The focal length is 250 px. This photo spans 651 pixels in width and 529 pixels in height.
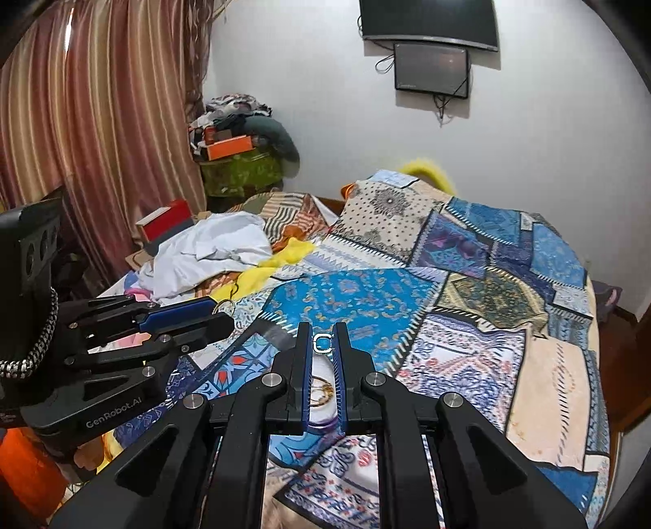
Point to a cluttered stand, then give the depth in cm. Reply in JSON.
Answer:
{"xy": [240, 163], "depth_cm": 142.2}

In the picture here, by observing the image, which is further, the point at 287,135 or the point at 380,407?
the point at 287,135

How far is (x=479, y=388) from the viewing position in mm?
209

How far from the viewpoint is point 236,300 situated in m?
0.406

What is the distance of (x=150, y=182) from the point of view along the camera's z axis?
1.410m

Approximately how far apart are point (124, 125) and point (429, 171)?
78.51 inches

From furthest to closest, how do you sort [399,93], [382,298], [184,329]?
[399,93] > [382,298] > [184,329]

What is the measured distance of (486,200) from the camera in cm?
116.5

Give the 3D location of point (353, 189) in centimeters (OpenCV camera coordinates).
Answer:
(10.3, -22.7, 68.1)

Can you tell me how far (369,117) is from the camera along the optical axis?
4.170 feet

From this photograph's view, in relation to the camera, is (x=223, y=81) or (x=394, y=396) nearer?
(x=394, y=396)

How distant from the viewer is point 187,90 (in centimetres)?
142.4

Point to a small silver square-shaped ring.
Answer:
(324, 343)

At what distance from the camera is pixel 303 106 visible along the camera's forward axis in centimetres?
142.2

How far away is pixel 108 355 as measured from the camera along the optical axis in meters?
0.088

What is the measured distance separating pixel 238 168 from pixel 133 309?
1.491 m

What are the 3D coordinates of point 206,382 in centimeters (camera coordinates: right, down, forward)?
(-14.7, 15.1, 28.9)

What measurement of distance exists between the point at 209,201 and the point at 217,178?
0.266m

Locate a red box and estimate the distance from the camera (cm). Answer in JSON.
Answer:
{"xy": [167, 222], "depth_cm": 104.1}

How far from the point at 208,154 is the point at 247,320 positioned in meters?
1.483

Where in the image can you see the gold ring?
[225,306]
